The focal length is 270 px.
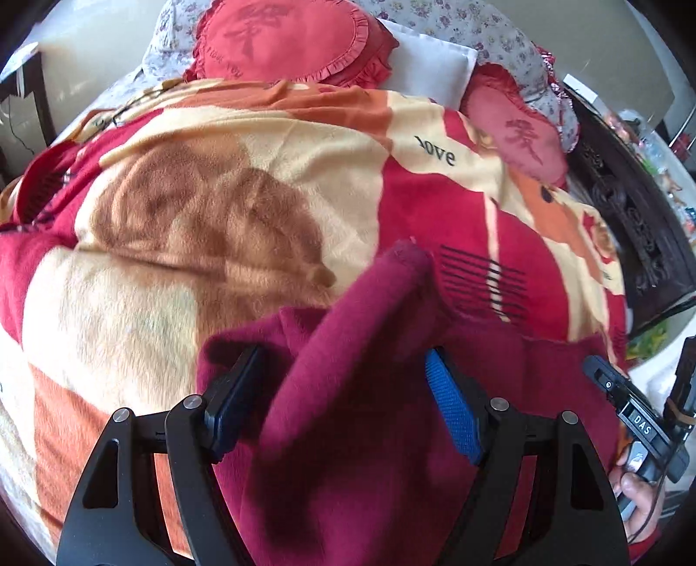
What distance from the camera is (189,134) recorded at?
15.3 centimetres

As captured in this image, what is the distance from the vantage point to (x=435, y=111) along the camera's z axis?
0.28m

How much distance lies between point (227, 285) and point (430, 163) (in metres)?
0.24

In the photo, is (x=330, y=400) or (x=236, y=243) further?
(x=236, y=243)

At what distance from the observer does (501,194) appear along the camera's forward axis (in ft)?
0.88

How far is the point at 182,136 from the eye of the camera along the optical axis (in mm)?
151

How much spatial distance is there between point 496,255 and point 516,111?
22.32 inches

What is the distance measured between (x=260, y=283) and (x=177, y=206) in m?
0.09

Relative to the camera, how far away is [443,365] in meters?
0.10

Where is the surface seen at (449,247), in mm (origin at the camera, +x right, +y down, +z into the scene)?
(101, -35, 242)

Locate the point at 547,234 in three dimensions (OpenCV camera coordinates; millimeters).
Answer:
(298, -72, 304)

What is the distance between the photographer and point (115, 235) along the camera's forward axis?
0.439ft

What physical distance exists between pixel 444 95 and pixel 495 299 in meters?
0.46

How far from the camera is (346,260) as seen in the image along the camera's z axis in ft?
0.67

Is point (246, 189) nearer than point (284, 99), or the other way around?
point (246, 189)

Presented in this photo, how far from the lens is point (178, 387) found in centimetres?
10.0

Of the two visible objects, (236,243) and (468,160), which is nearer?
(236,243)
